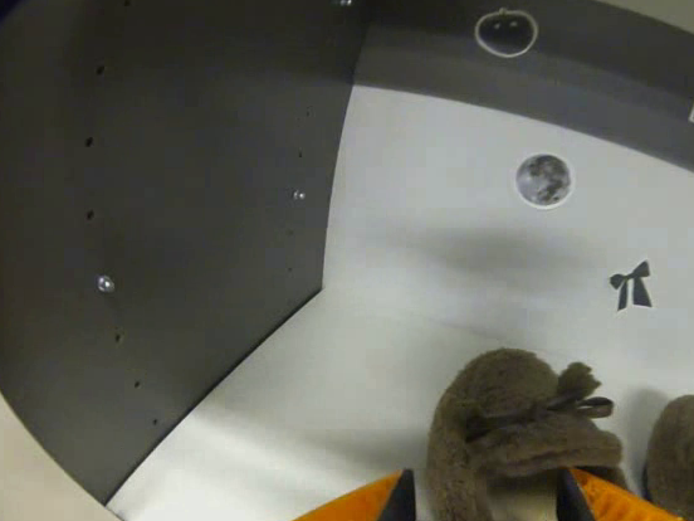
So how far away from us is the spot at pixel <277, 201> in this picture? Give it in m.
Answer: ~0.265 m
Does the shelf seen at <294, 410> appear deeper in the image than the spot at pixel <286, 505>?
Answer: Yes
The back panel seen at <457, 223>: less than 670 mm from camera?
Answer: Yes
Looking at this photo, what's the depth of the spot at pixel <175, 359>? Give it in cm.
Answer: ~20.3 cm
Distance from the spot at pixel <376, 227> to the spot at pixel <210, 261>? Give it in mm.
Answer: ~171 mm
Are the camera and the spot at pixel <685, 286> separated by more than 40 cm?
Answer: No
